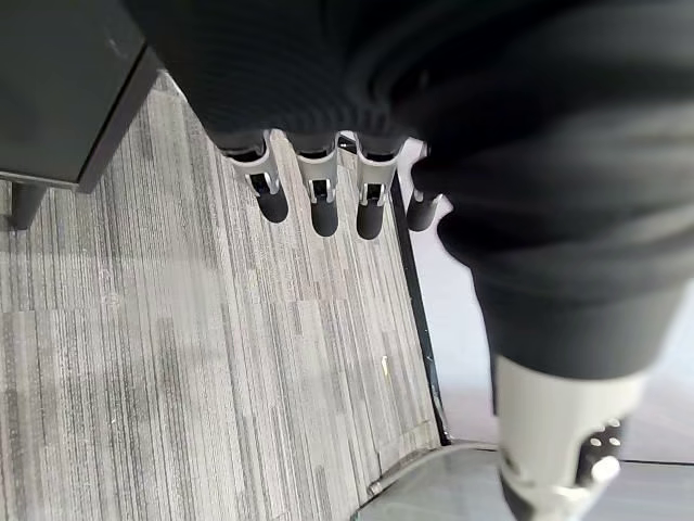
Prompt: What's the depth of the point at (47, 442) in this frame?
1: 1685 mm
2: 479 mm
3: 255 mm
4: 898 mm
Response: 2

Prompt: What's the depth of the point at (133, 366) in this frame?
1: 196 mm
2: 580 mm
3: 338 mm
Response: 2

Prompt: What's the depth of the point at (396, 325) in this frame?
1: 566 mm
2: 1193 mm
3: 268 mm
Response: 2

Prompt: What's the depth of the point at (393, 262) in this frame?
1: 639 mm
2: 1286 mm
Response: 2

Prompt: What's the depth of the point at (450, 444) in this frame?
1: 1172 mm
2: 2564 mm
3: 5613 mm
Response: 1

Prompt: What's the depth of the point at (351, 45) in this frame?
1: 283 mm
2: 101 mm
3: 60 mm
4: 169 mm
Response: 3

